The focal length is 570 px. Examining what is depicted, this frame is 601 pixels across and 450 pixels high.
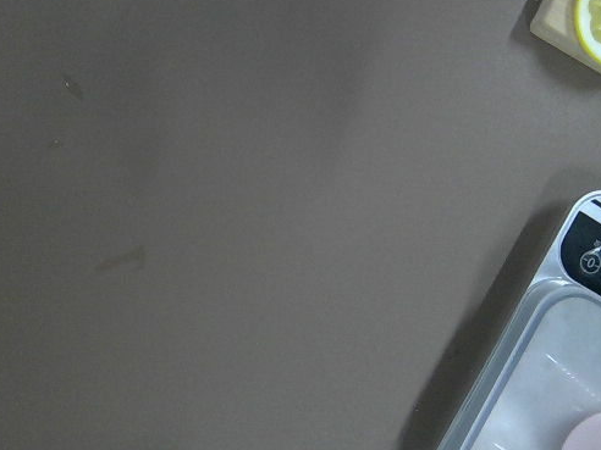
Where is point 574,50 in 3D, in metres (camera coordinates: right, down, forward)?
(0.145, -0.092, 0.291)

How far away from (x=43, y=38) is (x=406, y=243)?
0.211 metres

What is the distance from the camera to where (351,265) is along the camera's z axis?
0.302m

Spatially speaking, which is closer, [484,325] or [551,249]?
[551,249]

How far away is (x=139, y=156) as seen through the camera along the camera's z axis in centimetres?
29.3

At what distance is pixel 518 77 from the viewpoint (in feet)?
0.991

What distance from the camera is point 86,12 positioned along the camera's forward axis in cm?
28.8

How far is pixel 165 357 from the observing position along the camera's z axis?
0.980ft

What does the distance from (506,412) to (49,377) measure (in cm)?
23.0

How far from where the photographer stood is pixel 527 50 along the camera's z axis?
30.1cm

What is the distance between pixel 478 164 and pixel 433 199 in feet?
0.104

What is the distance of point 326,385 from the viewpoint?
0.998 ft

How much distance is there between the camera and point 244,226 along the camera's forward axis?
0.298 metres

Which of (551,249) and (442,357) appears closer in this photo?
(551,249)

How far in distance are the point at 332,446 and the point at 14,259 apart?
191 mm

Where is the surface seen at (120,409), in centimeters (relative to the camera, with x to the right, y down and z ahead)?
(-9.3, 9.5, 29.9)

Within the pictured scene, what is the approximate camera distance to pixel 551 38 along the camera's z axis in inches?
11.55

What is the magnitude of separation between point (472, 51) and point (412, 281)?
128 mm

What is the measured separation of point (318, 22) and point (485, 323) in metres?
0.185

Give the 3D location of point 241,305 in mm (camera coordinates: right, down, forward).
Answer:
(-31, 42, 300)
